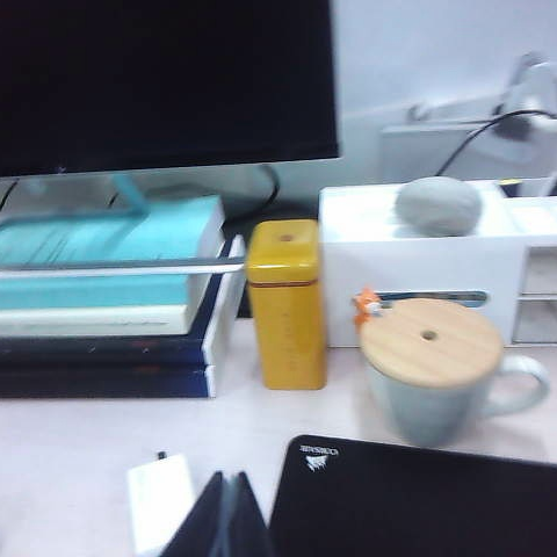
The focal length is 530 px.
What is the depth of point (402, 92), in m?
0.613
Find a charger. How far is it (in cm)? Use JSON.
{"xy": [160, 501], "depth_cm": 37.6}
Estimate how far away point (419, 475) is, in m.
0.396
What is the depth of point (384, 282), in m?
0.470
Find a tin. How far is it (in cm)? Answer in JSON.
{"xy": [286, 302], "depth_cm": 42.9}
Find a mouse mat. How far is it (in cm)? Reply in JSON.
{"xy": [457, 499], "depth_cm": 37.7}
